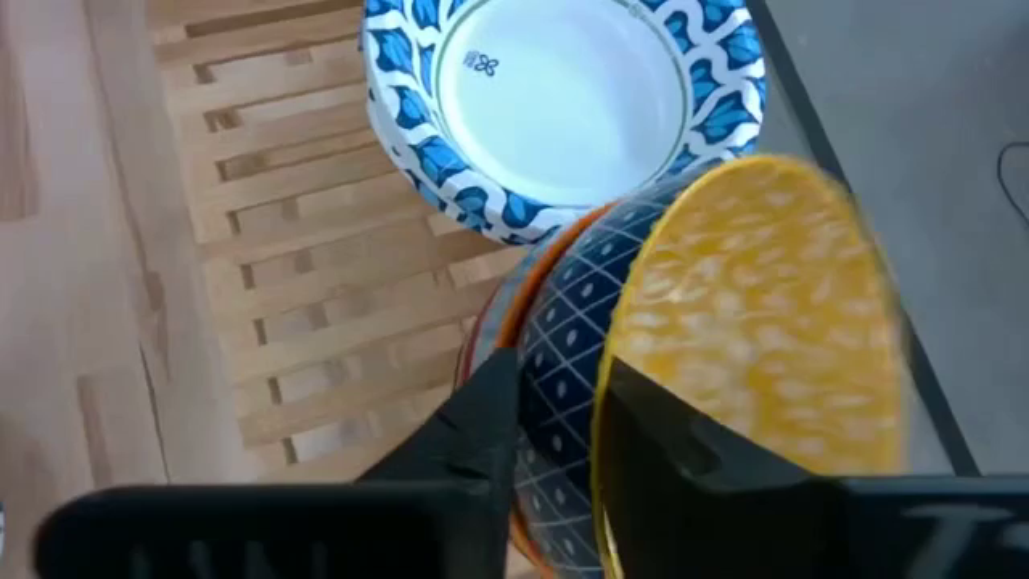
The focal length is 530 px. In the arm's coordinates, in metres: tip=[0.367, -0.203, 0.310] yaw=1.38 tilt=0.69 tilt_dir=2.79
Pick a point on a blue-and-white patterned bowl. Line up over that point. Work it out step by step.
Blue-and-white patterned bowl: at (563, 338)
Where the gripper would land: (563, 377)
Error right in the image ≈ -0.003 m
Error up in the image ≈ 0.005 m
Image right, in the arm's axes = (cos(yaw), sin(yaw)) = (cos(1.38), sin(1.38)) = (0.190, 0.982)
Image up, in the arm's axes = (-sin(yaw), cos(yaw)) = (-0.982, 0.190)
Move = error right × image right + error up × image up = -0.003 × (0.190, 0.982) + 0.005 × (-0.982, 0.190) = (-0.005, -0.002) m
Target = tip + move = (0.367, -0.203) + (-0.005, -0.002) = (0.362, -0.205) m
Length of the move = √((-0.005)² + (-0.002)²) = 0.005 m
Lined up already (within 0.02 m)? 0.005 < 0.02, so yes
